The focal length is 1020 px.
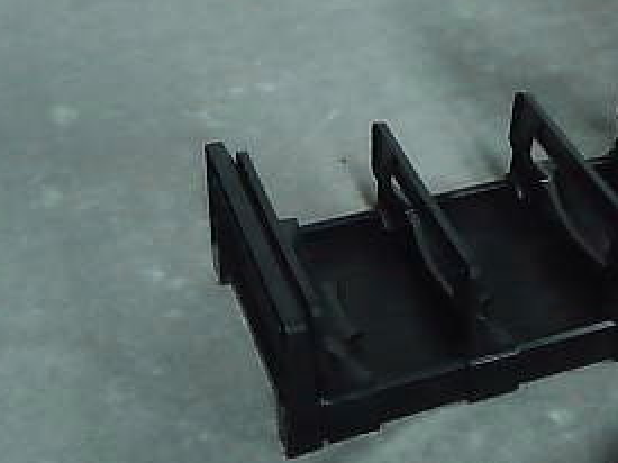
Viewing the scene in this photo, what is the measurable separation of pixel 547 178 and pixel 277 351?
0.181 meters

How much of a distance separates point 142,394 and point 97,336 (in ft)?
0.137

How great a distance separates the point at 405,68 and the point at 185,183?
0.166m

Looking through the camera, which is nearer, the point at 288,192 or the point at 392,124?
the point at 288,192

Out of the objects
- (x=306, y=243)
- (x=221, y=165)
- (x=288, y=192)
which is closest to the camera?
(x=221, y=165)

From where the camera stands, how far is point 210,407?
441 millimetres

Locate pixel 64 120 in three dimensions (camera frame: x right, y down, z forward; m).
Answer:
(-0.141, -0.064, 0.591)

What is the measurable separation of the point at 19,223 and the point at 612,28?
392 millimetres

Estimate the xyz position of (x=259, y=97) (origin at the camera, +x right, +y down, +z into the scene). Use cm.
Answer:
(-2.9, -7.9, 60.6)

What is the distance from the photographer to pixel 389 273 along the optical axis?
0.497 metres

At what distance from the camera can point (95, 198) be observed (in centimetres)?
54.1

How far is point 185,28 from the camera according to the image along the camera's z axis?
2.169ft

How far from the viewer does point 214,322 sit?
47.7 cm

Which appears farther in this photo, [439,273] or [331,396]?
[439,273]

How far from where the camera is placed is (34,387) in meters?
0.449

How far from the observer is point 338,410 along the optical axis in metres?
0.417

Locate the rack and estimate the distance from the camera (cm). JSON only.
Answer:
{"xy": [592, 228], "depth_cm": 46.5}

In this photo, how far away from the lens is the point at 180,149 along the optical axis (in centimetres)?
57.2
